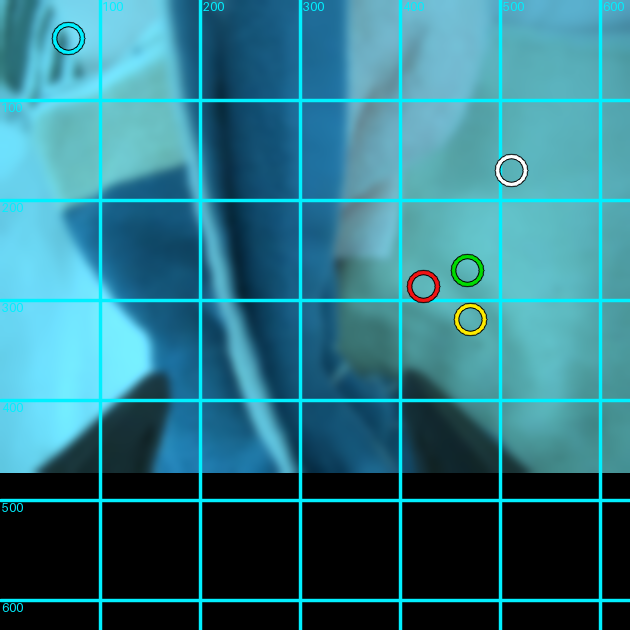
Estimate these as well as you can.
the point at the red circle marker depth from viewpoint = 15.8 cm
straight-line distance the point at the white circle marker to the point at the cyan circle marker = 25.2 cm
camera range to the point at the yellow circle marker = 15.6 cm
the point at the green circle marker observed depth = 15.2 cm
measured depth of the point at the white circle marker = 14.1 cm
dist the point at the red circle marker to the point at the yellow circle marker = 2.9 cm
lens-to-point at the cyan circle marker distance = 14.0 cm
